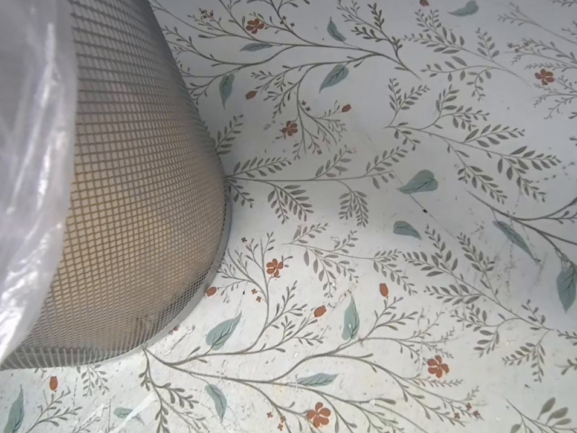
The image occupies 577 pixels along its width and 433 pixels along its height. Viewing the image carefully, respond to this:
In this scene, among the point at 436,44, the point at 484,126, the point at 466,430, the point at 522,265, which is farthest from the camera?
the point at 436,44

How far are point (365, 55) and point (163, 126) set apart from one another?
219 millimetres

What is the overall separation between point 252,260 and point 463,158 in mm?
188

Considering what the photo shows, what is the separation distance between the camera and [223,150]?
361 mm

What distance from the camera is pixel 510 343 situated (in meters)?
0.270

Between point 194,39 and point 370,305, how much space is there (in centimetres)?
27.9

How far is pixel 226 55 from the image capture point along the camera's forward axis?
39.4cm

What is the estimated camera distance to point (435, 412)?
262mm

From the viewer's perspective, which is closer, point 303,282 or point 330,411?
point 330,411

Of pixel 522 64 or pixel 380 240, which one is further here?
pixel 522 64

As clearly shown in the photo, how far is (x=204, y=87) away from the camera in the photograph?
1.264 feet

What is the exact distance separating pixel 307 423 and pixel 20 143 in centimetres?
23.9

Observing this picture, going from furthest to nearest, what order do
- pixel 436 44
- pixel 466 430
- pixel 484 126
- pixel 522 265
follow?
1. pixel 436 44
2. pixel 484 126
3. pixel 522 265
4. pixel 466 430

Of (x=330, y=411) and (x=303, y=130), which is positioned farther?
(x=303, y=130)

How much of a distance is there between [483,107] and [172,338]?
1.005ft

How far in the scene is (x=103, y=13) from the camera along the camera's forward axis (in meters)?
0.176

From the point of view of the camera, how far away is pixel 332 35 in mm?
386

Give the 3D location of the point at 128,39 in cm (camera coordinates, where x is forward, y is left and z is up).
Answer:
(19.3, 6.7, 7.0)

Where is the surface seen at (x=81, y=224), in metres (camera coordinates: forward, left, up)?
(0.183, 0.086, -0.004)

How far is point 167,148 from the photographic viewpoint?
230 millimetres

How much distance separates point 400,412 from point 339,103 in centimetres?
24.0

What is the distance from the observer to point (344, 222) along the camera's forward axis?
12.67 inches

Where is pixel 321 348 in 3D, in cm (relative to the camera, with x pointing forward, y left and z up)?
(29.0, -2.5, -9.1)
